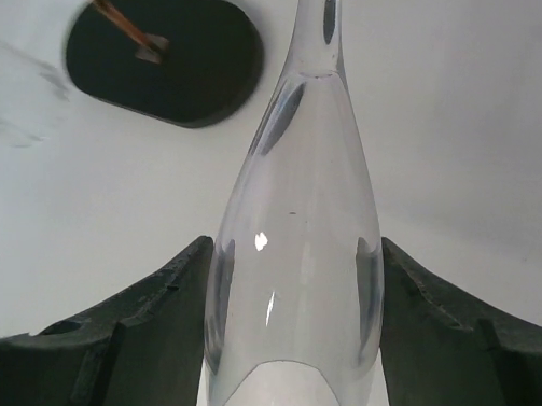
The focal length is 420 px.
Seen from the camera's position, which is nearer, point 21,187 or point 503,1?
point 503,1

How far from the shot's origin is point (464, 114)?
30.2cm

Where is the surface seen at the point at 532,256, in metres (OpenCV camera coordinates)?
(0.176, 0.036, 0.271)

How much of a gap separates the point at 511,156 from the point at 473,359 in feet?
0.88

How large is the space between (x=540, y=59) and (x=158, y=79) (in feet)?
1.03

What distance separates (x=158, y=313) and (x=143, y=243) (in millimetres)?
311

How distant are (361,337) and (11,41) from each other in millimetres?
535

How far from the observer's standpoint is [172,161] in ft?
1.27

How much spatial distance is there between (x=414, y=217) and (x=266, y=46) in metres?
0.20

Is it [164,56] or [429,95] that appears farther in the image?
[164,56]

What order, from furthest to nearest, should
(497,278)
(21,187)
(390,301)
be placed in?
(21,187) → (497,278) → (390,301)

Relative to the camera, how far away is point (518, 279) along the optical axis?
27.2 cm

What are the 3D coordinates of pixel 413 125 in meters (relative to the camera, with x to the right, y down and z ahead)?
(0.109, -0.059, 0.315)

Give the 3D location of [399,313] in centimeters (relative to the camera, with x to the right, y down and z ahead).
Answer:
(3.3, 2.9, 10.7)

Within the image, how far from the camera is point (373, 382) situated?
0.29 metres

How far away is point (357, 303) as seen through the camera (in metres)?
0.13

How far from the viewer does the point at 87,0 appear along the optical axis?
0.46 metres

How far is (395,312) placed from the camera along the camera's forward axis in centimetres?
11.1

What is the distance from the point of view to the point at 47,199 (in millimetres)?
431

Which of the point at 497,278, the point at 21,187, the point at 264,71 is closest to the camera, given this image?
the point at 497,278

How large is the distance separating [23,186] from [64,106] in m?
0.09

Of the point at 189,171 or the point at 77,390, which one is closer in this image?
the point at 77,390

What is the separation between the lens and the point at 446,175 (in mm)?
300
